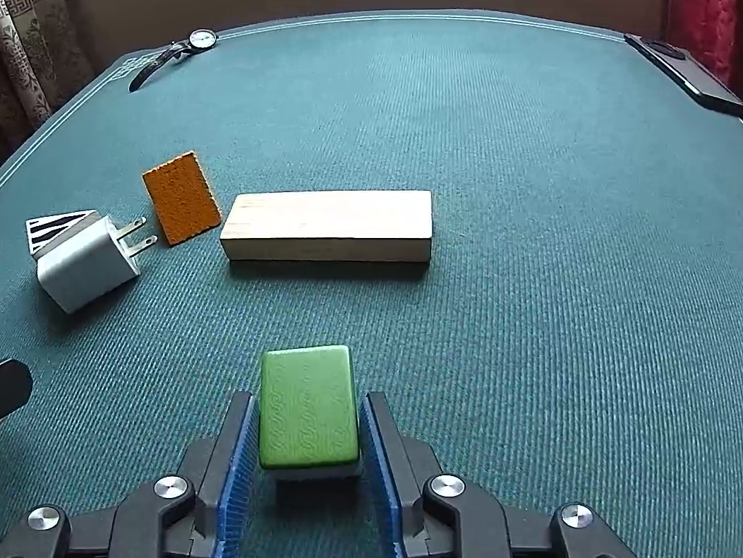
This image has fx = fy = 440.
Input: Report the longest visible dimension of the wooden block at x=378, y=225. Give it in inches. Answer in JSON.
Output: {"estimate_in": 3.5}
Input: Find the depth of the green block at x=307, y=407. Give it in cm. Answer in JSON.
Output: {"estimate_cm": 11.6}
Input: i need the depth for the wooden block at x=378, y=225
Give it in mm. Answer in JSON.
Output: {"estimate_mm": 173}
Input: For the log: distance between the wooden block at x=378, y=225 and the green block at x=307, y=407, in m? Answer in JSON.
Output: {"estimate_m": 0.086}
